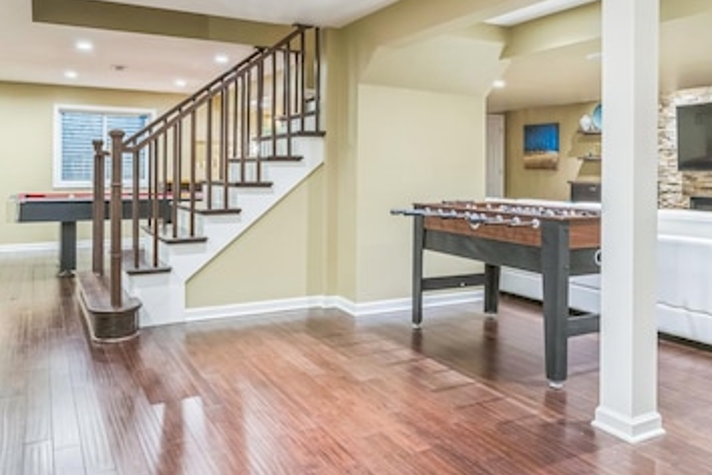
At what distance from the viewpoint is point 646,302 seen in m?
2.83

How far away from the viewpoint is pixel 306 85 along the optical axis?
575 centimetres

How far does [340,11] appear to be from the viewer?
4760 mm

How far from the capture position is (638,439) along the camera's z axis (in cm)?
282

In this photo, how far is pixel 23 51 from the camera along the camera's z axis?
650 cm

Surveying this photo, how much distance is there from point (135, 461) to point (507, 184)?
34.3 feet

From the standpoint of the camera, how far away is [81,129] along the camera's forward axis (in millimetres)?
9527

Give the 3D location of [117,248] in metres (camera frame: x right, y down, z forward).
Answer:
(-1.72, 0.06, 4.62)

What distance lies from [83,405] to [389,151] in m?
3.06

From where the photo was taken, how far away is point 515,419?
3080 mm

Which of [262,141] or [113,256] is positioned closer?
[113,256]

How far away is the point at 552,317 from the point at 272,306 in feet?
8.64

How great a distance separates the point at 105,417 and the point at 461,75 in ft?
12.9

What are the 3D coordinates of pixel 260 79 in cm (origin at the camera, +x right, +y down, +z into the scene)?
(-81, -136, 524)

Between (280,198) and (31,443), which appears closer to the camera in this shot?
(31,443)

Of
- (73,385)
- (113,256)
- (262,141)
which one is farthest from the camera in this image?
(262,141)

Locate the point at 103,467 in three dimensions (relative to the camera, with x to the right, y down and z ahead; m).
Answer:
(-1.00, 0.91, 2.65)

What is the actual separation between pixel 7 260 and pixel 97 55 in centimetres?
337

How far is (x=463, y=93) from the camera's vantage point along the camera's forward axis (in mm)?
5674

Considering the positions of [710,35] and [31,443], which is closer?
[31,443]

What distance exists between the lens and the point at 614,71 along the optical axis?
9.03 feet

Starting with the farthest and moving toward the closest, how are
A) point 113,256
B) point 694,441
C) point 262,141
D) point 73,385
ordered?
point 262,141 → point 113,256 → point 73,385 → point 694,441

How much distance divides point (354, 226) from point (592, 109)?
6.39 meters
